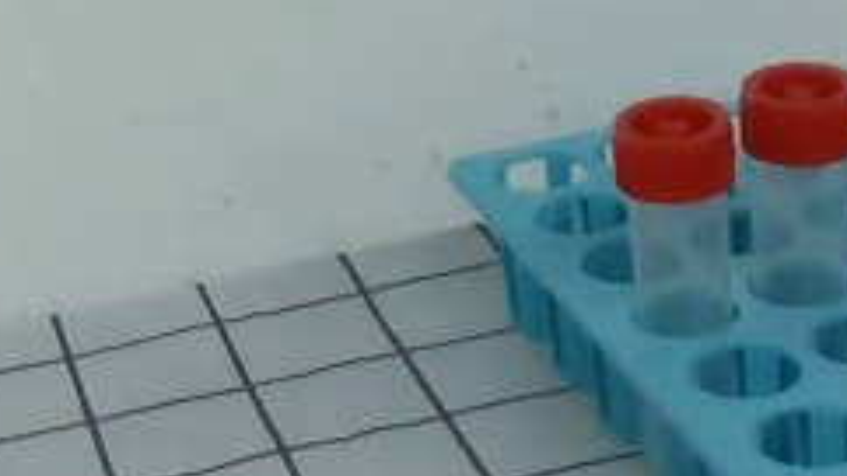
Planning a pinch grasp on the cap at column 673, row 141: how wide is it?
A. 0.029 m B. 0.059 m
A

